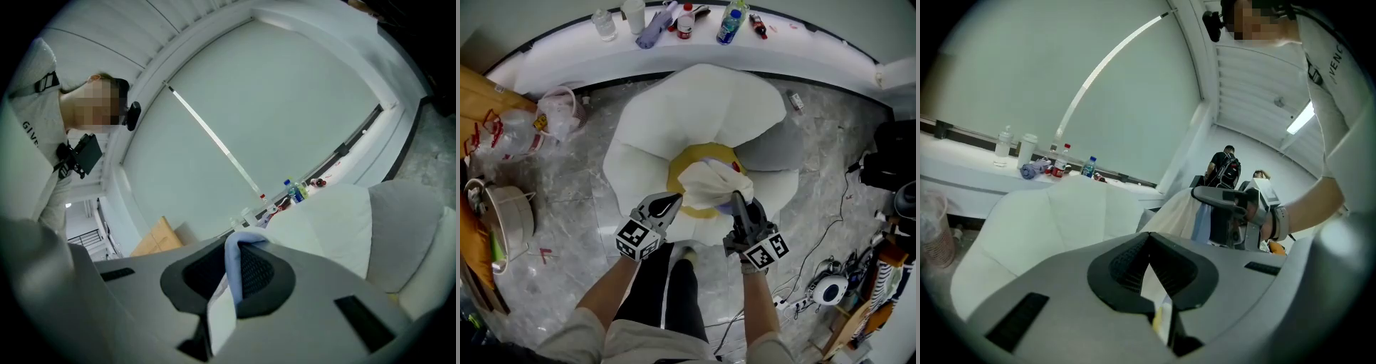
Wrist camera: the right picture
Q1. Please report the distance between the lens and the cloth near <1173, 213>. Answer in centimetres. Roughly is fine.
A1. 19 centimetres

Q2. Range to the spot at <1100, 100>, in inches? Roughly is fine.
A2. 26 inches

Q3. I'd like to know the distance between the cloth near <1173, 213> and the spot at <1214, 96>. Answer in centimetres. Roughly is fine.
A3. 288 centimetres

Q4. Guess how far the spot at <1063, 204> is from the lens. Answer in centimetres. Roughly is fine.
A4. 32 centimetres

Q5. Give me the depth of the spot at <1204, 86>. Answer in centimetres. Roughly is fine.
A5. 163 centimetres

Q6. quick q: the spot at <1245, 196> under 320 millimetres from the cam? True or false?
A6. true

